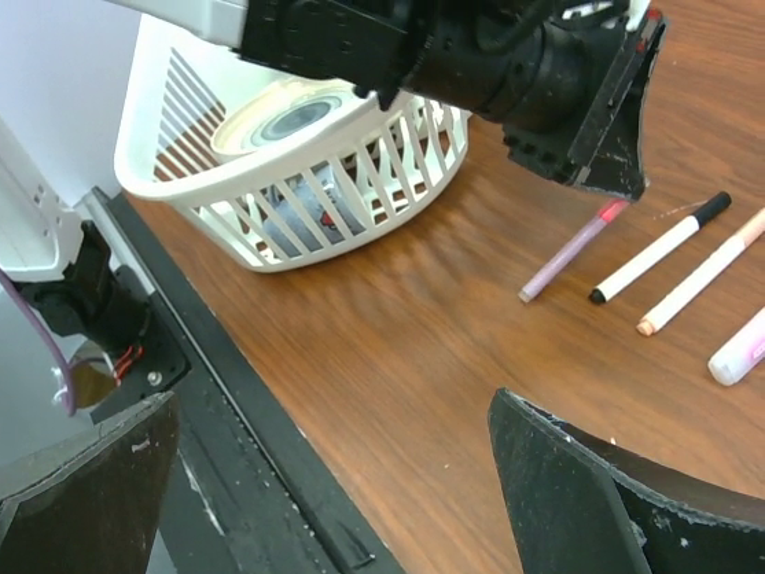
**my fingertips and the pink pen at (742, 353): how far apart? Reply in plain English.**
Straight-line range from the fingertips to the pink pen at (742, 353): 310 mm.

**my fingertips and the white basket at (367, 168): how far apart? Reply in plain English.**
Straight-line range from the fingertips to the white basket at (367, 168): 308 mm.

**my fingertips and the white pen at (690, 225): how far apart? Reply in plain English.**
Straight-line range from the fingertips to the white pen at (690, 225): 366 mm.

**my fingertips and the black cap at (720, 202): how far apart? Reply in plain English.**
Straight-line range from the fingertips to the black cap at (720, 202): 388 mm.

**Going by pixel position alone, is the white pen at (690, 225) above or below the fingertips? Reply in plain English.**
The white pen at (690, 225) appears above the fingertips in the photo.

